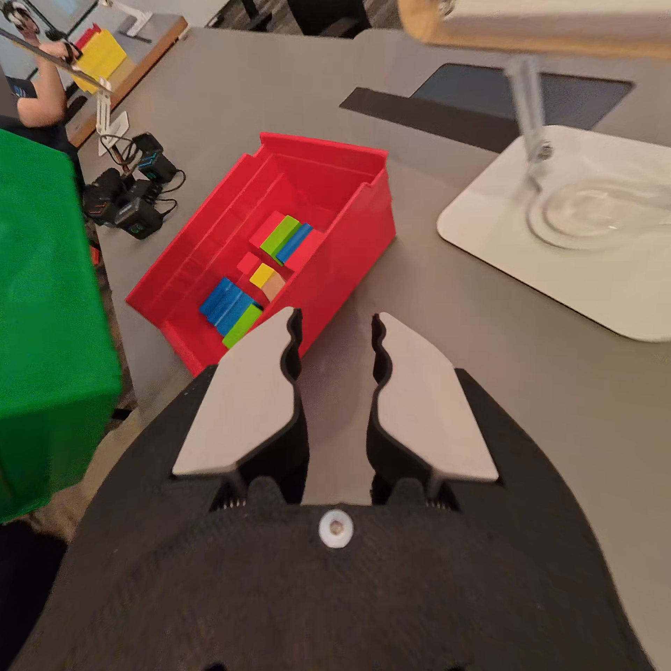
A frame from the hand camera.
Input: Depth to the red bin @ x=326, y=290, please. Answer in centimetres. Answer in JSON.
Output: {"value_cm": 29.2}
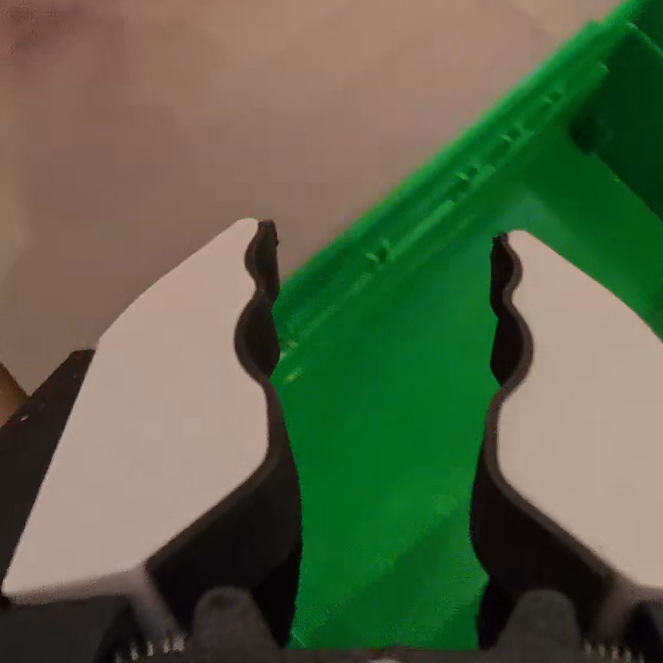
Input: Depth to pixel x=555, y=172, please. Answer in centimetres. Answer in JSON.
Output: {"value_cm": 29.6}
